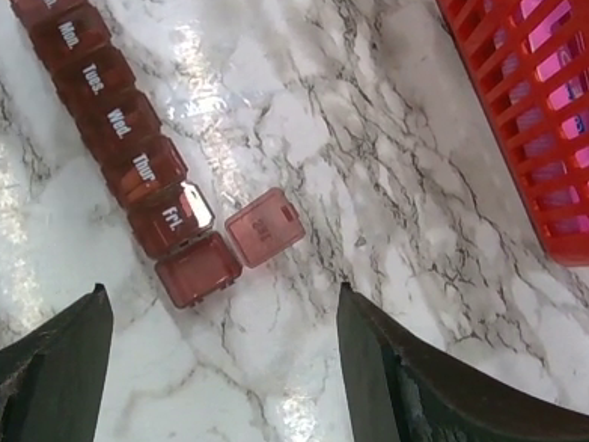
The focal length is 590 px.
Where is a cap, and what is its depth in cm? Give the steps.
Position in the image: (204, 269)
Edge pixels: (165, 289), (231, 252)
Apparent size = √((231 - 165)² + (289 - 252)²) = 76 px
Actual size ≈ 3.7 cm
Depth = focal length × actual size / apparent size = 590 × 3.7 / 76 = 28.7 cm
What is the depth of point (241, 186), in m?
0.329
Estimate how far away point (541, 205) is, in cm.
31.6
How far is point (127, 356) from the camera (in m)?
0.307
